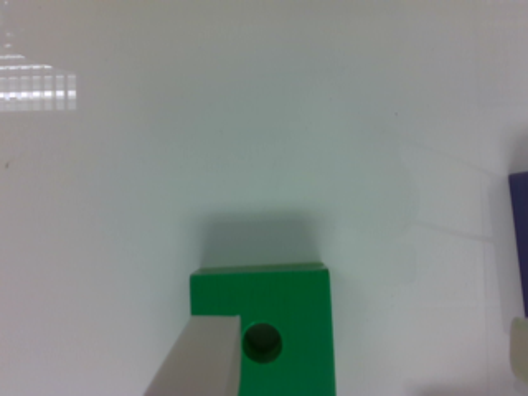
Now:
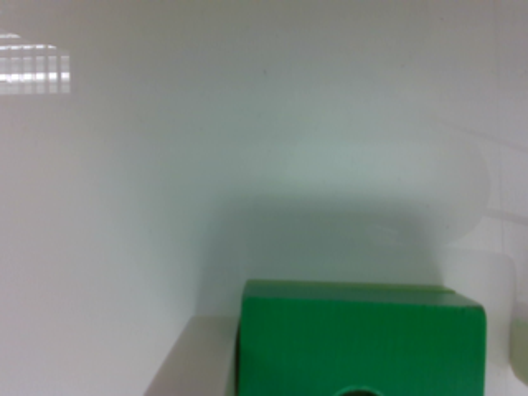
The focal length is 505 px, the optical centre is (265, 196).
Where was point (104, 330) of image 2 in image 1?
[117, 293]
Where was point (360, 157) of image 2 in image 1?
[277, 184]
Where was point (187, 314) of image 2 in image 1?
[169, 282]
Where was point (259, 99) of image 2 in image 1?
[215, 148]
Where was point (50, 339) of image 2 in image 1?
[83, 298]
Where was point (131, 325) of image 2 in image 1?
[134, 290]
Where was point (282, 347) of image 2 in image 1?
[220, 294]
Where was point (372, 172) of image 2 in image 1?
[284, 194]
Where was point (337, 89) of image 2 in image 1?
[263, 142]
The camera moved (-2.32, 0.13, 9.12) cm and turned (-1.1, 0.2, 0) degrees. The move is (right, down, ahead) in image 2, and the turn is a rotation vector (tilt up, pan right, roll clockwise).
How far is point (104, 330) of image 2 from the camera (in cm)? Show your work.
In image 1: (117, 293)
Lens distortion: small
With the camera's turn undone = (117, 293) rotated by (1.1, -0.2, 0) degrees = (116, 283)
Parallax in y = 283 - 330 = -47 px
Pixels from centre = 283 - 196 = 87 px
Depth = (focal length · move down - pixels from centre · move ahead) / parallax = (505 · 0.13 - 87 · 9.12) / (-47) = (65.65 - 793.44) / (-47) = -727.79 / (-47) = 15.5 cm
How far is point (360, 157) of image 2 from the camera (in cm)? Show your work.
In image 1: (277, 184)
Lens distortion: small
With the camera's turn undone = (277, 184) rotated by (1.1, -0.2, 0) degrees = (275, 174)
Parallax in x = 275 - 360 = -85 px
Pixels from centre = 275 - 265 = 10 px
Depth = (focal length · move right - pixels from centre · move ahead) / parallax = (505 · (-2.32) - 10 · 9.12) / (-85) = (-1171.6 - 91.2) / (-85) = -1262.8 / (-85) = 14.9 cm
